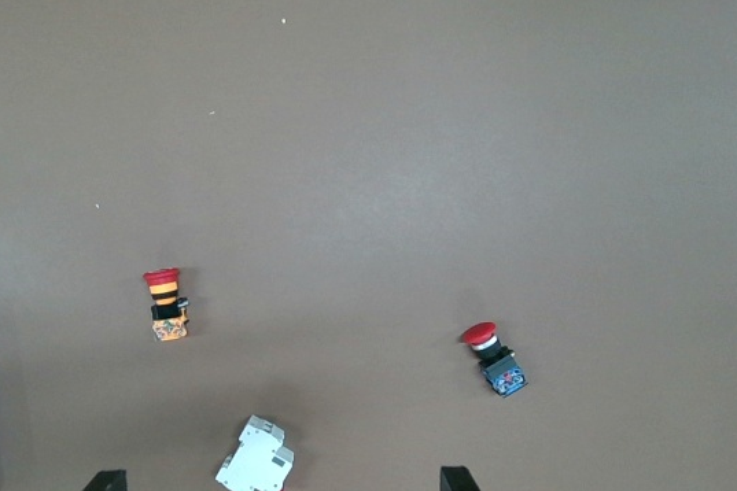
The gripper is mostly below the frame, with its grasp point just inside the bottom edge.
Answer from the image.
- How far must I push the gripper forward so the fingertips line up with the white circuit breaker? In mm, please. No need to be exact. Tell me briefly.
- Still 399 mm.
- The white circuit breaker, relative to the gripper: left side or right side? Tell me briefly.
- Hmm, left.
